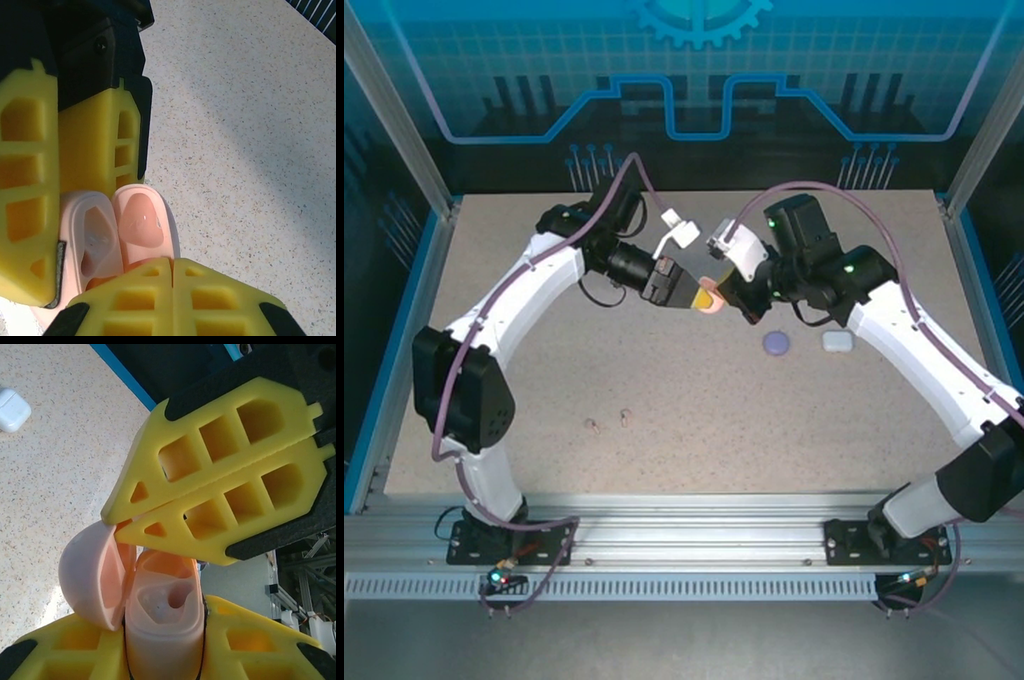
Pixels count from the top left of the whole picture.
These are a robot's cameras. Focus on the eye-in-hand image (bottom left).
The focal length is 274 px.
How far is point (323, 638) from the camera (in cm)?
93.6
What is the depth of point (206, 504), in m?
0.080
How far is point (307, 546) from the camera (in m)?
3.537
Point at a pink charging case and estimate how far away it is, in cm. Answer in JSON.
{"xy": [161, 624], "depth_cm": 6.7}
